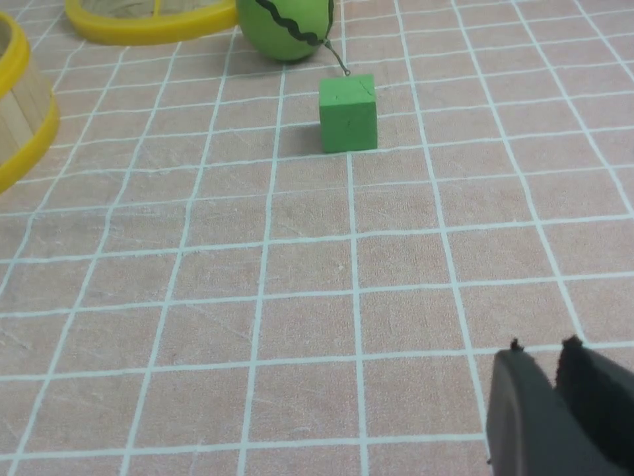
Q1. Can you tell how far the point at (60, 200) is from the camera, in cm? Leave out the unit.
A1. 37.8

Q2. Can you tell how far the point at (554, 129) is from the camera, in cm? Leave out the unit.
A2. 37.4

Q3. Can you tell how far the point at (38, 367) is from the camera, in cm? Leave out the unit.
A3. 28.2

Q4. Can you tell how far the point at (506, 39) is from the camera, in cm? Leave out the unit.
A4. 46.5

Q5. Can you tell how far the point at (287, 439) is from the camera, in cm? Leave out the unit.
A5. 24.1

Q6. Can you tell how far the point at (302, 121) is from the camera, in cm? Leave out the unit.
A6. 41.3

